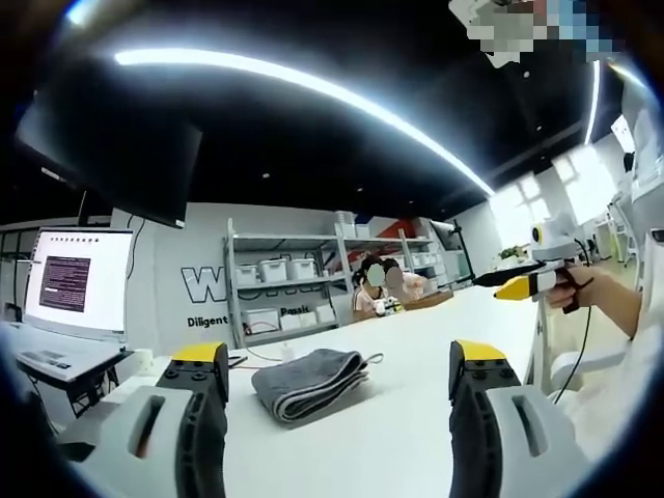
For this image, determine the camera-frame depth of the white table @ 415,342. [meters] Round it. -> ~0.6 metres
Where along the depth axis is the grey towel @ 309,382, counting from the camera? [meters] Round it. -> ~0.3 metres
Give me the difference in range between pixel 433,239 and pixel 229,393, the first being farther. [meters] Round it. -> ~4.6 metres
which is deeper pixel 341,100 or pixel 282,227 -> pixel 282,227
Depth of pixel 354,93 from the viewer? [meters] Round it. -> ~1.6 metres
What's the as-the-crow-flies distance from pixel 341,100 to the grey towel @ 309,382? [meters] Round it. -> ~2.1 metres
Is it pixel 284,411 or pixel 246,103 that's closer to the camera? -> pixel 284,411
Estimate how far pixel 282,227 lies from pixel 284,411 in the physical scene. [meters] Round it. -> ~3.3 metres
